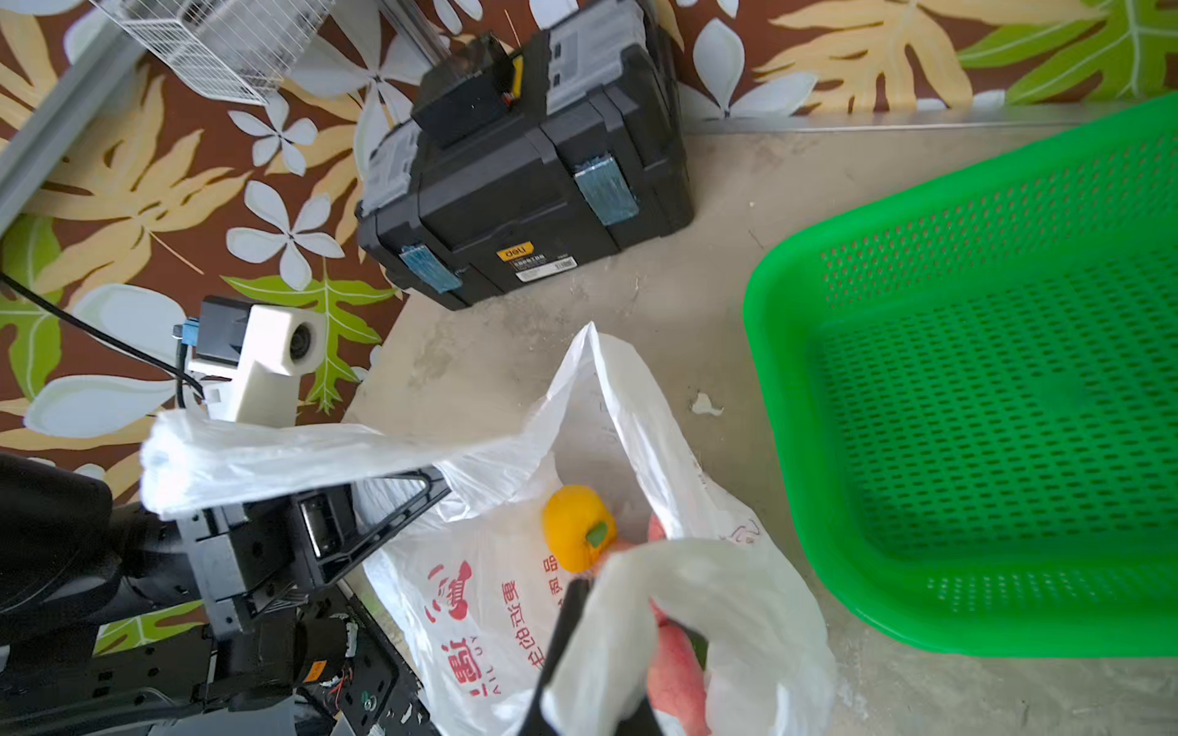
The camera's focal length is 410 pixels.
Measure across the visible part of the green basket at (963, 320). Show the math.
Physical size: about 28.2 cm
Opposite edges: (960, 171), (960, 652)
Size in the image = 652 - 171 = 481 px
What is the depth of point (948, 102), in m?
0.425
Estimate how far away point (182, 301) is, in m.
0.541
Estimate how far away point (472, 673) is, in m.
0.234
